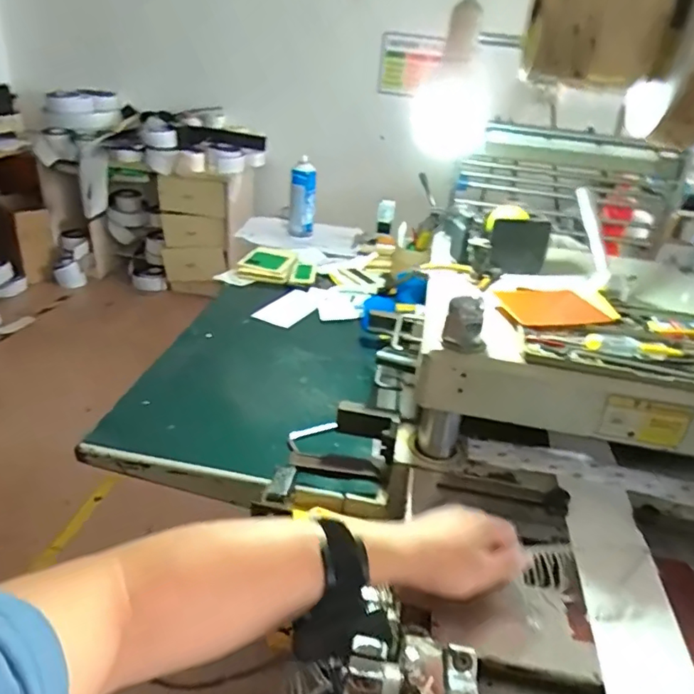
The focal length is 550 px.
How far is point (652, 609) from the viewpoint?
48.9cm

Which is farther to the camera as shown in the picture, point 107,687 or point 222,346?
point 222,346

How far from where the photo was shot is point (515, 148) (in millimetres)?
1094

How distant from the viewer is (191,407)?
0.816m

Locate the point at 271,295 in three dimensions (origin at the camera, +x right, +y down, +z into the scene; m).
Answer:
(-0.164, -0.113, 1.197)

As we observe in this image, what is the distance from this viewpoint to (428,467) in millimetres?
643

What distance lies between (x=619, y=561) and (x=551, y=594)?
0.080 meters

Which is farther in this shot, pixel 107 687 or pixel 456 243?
pixel 456 243

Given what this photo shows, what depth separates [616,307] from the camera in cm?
70.1

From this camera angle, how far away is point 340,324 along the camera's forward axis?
3.565 feet

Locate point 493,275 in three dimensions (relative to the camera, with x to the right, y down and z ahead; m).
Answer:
(0.207, -0.101, 0.769)

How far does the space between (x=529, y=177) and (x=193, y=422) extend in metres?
0.834

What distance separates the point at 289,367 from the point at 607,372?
52.6 cm

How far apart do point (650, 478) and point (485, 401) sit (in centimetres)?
23.6

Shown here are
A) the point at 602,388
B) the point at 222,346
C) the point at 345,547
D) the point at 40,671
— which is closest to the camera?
the point at 40,671

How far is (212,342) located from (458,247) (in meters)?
0.484

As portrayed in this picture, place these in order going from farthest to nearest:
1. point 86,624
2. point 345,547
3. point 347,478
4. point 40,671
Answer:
point 347,478 → point 345,547 → point 86,624 → point 40,671

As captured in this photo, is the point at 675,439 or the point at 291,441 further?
the point at 291,441

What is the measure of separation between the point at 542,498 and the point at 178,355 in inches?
24.27

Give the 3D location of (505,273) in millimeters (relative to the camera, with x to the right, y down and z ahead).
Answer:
(229, -106, 789)

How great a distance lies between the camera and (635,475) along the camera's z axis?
0.641 metres

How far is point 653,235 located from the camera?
1.146 metres

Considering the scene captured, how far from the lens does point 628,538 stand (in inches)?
21.25
